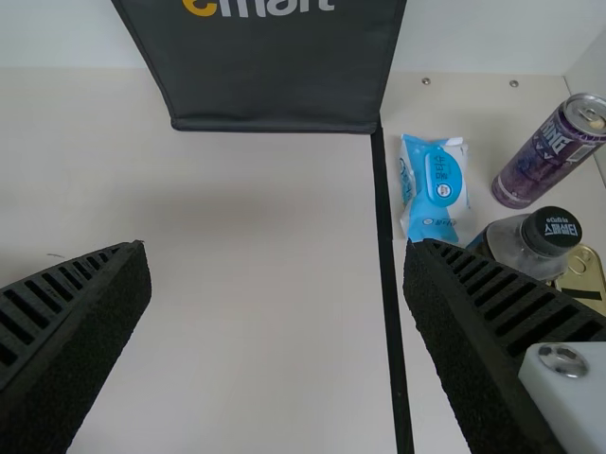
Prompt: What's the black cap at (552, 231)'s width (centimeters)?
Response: Something like 4.1 cm.

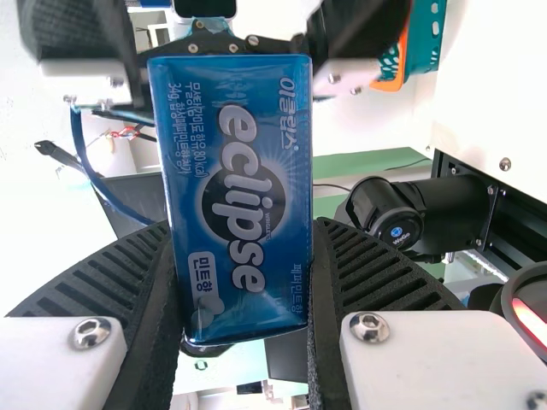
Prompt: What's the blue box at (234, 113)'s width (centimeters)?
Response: Something like 3.5 cm.

